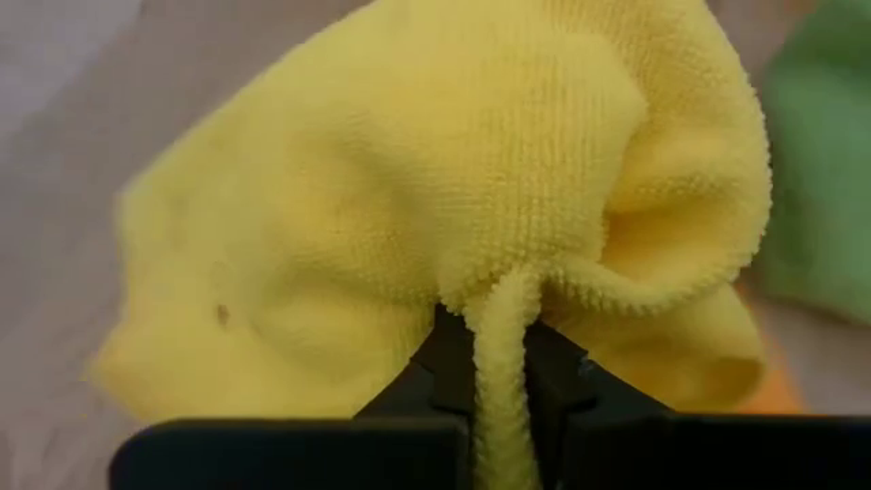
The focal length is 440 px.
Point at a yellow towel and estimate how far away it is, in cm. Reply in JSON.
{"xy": [491, 157], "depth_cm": 8.8}
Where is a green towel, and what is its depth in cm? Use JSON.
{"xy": [811, 266], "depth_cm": 15.2}
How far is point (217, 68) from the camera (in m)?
0.172
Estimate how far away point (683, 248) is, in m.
0.095
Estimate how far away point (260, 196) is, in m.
0.111
